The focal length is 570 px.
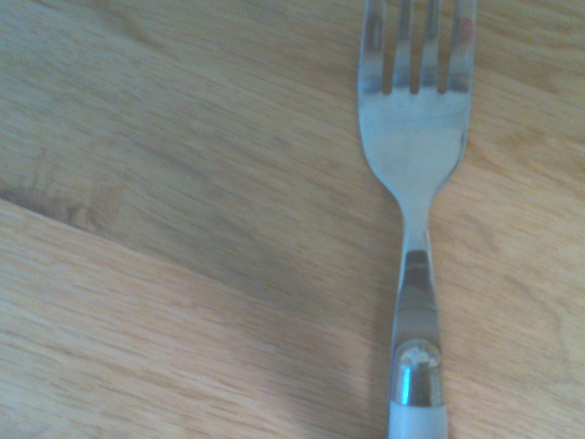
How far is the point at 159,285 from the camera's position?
148 millimetres

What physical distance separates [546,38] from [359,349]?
0.091 meters

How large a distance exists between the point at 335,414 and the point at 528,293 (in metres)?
0.057

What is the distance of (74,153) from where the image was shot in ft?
0.487

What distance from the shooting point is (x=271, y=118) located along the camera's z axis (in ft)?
0.479

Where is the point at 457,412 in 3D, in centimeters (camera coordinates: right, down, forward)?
(4.1, 4.8, 14.5)

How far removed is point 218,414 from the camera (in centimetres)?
14.8

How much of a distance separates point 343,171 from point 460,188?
30 millimetres

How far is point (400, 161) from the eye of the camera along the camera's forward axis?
14.1cm

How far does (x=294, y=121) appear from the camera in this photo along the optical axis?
5.74 inches

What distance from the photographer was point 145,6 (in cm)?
14.7

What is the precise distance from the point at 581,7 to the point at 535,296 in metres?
0.073

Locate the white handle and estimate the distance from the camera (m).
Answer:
(416, 423), 0.136 m

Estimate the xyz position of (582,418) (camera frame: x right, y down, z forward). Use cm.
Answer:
(7.2, 5.0, 14.4)

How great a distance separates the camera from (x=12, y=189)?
0.149 meters
